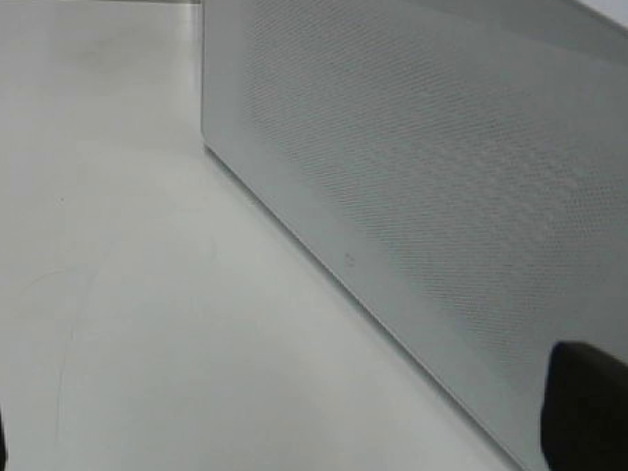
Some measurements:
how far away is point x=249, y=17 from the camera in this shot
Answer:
The depth is 42.5cm.
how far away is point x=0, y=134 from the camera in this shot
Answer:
The depth is 54.5cm.
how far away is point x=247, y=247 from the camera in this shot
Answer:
The depth is 49.7cm.
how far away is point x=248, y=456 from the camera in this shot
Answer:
The depth is 39.1cm.
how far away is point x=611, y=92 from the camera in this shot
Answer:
The depth is 25.5cm.
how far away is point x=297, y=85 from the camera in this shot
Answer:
The depth is 41.1cm.
